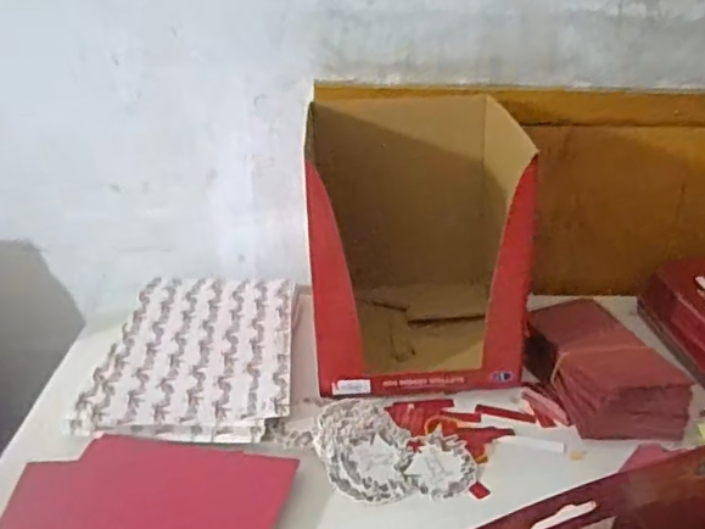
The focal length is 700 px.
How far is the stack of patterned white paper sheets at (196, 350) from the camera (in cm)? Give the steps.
Edges: (72, 406), (290, 406)
Actual span ≈ 23.0 cm
Apparent span = 290 - 72 = 218 px
Distance from the camera = focal length * actual span / apparent span = 700 * 23.0 / 218 = 73.9 cm
